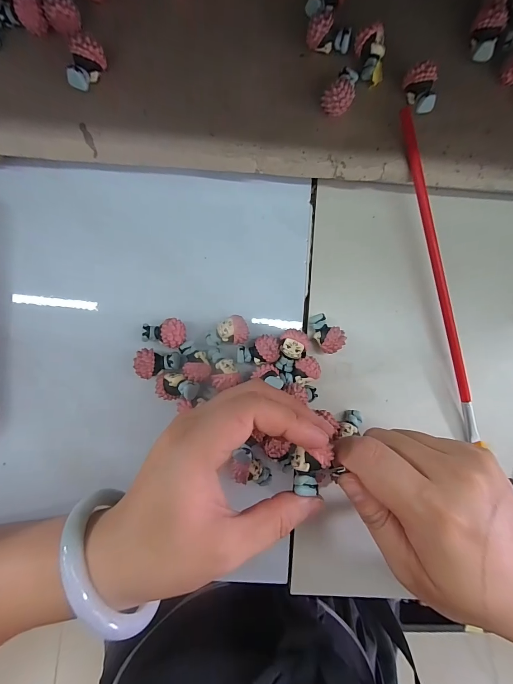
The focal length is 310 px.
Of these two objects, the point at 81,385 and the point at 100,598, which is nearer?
the point at 100,598

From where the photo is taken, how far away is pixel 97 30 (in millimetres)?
206

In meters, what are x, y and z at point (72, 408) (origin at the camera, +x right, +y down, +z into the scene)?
(-0.131, 0.047, 0.219)

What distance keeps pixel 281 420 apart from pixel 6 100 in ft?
0.88

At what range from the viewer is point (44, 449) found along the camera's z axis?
21.6cm

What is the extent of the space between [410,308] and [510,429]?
12.1cm

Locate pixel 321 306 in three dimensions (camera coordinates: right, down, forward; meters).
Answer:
(0.048, -0.026, 0.226)

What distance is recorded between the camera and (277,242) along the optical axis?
0.23m

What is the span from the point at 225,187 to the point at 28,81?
0.461ft

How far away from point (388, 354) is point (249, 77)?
217 millimetres

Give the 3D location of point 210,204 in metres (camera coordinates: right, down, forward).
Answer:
(-0.033, -0.098, 0.219)

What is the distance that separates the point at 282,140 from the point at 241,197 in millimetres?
46

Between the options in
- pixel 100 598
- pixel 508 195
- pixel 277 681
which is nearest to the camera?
pixel 100 598

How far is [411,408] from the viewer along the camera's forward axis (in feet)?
0.75

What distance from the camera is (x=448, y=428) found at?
0.23 m

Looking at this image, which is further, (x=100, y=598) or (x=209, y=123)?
(x=209, y=123)

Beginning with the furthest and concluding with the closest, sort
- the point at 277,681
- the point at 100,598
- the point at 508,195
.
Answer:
the point at 508,195
the point at 277,681
the point at 100,598

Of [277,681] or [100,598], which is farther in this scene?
[277,681]

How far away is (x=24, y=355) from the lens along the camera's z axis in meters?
0.22

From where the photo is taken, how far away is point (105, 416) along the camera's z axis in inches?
8.74

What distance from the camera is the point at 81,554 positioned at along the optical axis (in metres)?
0.14

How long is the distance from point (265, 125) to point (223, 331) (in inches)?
5.60

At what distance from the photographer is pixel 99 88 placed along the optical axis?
0.20 meters
